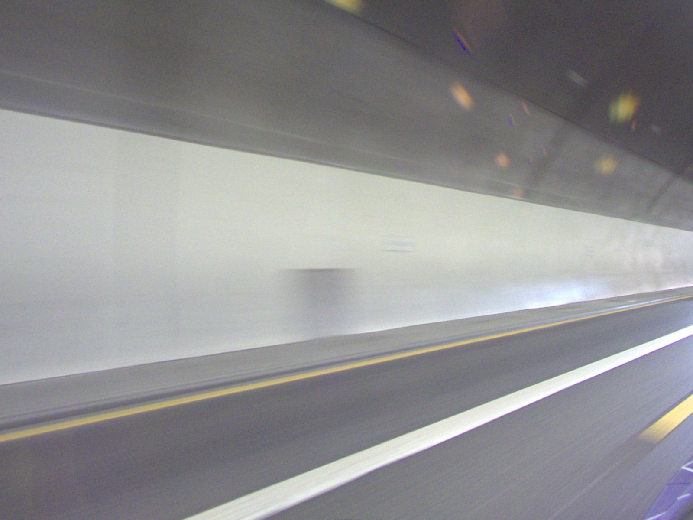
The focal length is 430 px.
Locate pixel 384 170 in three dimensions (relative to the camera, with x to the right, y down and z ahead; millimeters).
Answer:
(744, -1707, 8448)

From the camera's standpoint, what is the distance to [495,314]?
10.9m

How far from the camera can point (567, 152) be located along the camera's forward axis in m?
11.9

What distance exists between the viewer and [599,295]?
50.7 feet

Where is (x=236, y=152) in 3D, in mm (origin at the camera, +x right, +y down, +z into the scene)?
(-1680, -1581, 6565)

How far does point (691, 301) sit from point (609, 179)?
16.8ft

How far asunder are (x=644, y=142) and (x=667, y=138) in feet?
5.22

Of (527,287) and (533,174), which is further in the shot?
(527,287)

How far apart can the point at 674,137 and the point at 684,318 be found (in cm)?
751

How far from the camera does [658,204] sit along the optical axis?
1847 centimetres

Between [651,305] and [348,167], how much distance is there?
11.5 metres

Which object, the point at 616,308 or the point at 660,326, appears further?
the point at 616,308

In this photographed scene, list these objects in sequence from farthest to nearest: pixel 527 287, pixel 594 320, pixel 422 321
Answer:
pixel 527 287, pixel 594 320, pixel 422 321

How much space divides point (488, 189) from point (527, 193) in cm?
179

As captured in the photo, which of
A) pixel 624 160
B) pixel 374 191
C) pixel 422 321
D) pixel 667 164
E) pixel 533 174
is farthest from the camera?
pixel 667 164

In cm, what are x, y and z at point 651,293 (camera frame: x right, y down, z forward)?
(1259, 131, 1767)

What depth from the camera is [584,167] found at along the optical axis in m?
13.1

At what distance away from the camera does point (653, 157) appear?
15242 mm

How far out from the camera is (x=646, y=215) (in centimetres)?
1821

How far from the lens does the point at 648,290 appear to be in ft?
61.5

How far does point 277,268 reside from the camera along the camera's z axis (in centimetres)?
735

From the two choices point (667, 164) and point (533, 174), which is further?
point (667, 164)

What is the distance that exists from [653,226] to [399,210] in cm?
1640
